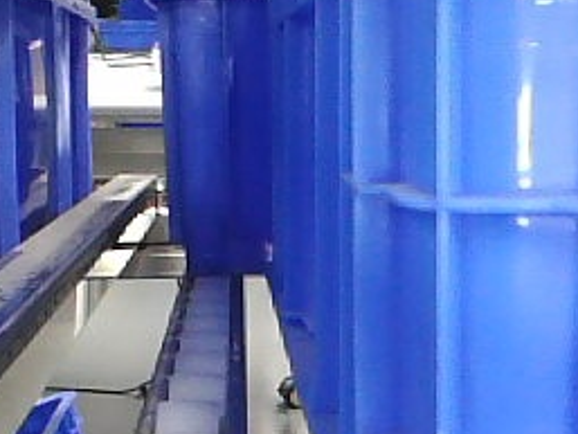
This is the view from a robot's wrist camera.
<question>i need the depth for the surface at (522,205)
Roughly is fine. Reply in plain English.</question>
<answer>In this image, the depth of the surface at (522,205) is roughly 0.20 meters.</answer>
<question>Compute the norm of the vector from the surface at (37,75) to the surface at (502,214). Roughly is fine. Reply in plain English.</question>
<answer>distance from the surface at (37,75) to the surface at (502,214) is roughly 0.47 meters</answer>
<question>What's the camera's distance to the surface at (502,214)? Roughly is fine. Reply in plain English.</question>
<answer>Measured from the camera, the surface at (502,214) is 0.20 meters away.</answer>
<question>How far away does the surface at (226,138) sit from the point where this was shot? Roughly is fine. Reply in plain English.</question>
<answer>The picture puts the surface at (226,138) at a depth of 0.62 meters.</answer>
